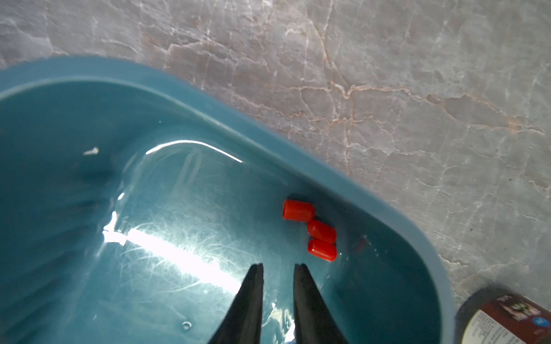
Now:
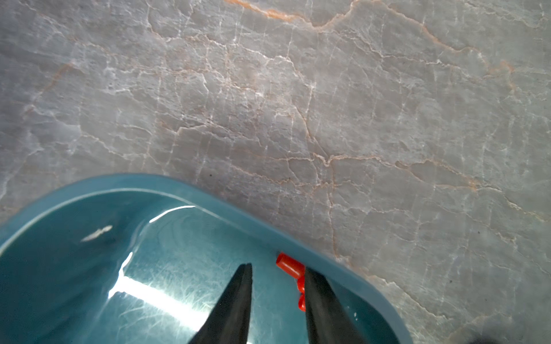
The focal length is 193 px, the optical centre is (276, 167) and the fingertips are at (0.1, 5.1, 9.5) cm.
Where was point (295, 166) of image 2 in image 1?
[309, 97]
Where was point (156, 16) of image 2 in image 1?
out of view
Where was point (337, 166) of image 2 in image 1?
[359, 99]
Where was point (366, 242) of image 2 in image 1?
[384, 186]
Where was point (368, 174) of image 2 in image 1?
[394, 109]
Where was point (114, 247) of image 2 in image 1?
[104, 183]
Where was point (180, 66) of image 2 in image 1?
out of view
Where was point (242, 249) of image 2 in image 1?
[247, 191]
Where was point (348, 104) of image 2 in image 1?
[377, 20]
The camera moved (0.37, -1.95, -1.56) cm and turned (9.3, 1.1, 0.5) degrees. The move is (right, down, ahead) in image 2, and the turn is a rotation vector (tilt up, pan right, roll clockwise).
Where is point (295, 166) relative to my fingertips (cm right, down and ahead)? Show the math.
In image 1: (309, 97)
Lens distortion: small, but non-square pixels can throw off triangulation
Depth ≈ 13.7 cm
Right of the camera = (x - centre x) * depth / focal length = (295 - 276) * 13.7 / 193 = 1.3 cm
Down from the camera = (y - centre y) * depth / focal length = (166 - 167) * 13.7 / 193 = -0.1 cm
From the fingertips = (right, down, depth) - fingertips = (1.3, -0.1, 13.7) - (0.1, 5.1, 9.5) = (1.2, -5.2, 4.2) cm
Would the fingertips close on that exact spot? no
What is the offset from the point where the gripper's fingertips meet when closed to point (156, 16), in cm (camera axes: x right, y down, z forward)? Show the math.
In image 1: out of view, so can't triangulate
Depth ≈ 12.9 cm
Right of the camera ≈ -8.1 cm
Down from the camera ≈ -9.4 cm
From the fingertips = (right, down, depth) - fingertips = (-8.1, -9.4, 12.9) - (0.1, 5.1, 9.5) = (-8.2, -14.5, 3.4) cm
Would the fingertips close on that exact spot? no
